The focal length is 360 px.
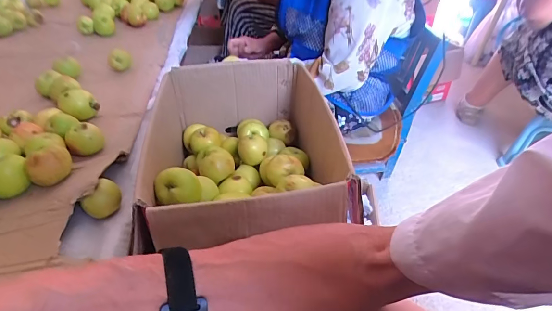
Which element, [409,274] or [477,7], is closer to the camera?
[409,274]

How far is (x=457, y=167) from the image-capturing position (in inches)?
51.39

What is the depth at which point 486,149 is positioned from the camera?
1427 millimetres

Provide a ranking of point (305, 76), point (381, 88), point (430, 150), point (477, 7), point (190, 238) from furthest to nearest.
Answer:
point (477, 7), point (430, 150), point (381, 88), point (305, 76), point (190, 238)

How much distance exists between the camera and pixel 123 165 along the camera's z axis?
2.012 ft

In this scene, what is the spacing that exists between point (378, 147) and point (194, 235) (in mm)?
702

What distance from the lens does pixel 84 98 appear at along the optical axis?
720mm

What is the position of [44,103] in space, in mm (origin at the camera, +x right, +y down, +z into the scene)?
(-541, -121, 836)

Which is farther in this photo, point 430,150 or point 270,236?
point 430,150

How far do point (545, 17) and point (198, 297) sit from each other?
3.831ft

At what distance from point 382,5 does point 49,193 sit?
0.726 metres

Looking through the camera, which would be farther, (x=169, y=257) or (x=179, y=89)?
(x=179, y=89)

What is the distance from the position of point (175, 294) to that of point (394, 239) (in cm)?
18.4

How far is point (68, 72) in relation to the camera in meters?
0.870

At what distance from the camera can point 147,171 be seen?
1.640 ft

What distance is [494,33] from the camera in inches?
76.75

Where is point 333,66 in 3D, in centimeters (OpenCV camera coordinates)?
(12.5, -19.2, 77.1)

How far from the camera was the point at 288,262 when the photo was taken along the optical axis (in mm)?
302

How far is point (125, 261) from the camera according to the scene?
0.267 meters

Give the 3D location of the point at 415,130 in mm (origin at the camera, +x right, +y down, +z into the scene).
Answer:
(566, -100, 1450)

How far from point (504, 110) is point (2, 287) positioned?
168.2 centimetres

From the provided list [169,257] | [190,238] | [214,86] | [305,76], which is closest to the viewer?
[169,257]

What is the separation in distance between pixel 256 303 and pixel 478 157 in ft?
4.443
